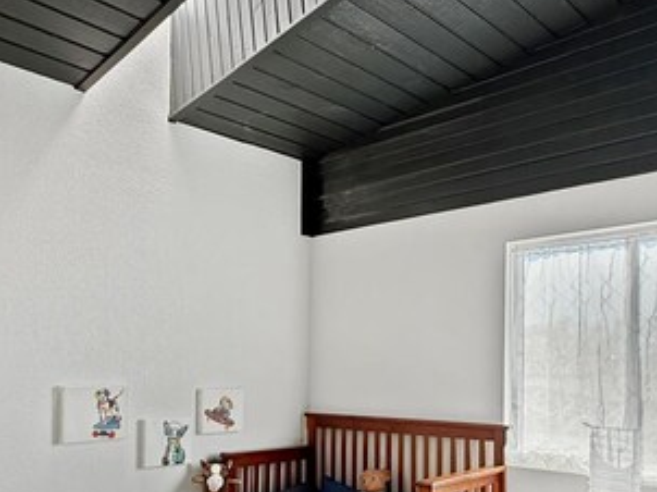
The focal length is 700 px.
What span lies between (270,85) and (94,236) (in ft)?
3.87

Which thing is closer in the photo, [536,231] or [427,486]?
[427,486]

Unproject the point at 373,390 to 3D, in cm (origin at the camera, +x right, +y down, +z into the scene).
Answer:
(27, 87, 407)

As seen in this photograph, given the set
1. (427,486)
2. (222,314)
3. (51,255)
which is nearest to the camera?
(427,486)

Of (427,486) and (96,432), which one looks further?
(96,432)

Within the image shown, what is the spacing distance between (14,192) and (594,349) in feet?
9.13

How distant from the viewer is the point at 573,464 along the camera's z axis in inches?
124

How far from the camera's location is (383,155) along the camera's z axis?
4181 mm

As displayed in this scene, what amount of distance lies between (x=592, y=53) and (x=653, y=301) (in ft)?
3.80

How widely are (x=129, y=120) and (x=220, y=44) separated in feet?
2.03

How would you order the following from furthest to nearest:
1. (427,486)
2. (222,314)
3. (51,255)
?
1. (222,314)
2. (51,255)
3. (427,486)

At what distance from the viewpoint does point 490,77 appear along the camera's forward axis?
3.70m

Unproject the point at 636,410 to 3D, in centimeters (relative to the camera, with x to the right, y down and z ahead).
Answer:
(136, 73, 301)

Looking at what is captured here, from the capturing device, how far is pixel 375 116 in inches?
161

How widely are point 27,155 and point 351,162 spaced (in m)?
1.86

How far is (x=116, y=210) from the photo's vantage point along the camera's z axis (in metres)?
3.63

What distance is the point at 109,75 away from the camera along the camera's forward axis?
12.2ft

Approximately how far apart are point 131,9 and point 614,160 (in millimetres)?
2174

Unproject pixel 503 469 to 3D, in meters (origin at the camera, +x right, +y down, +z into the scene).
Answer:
(0.87, 1.11, 3.34)

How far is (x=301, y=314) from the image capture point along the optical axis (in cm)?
448

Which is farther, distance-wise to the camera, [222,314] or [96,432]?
[222,314]

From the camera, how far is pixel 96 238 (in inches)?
139

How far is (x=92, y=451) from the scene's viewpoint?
3.35m
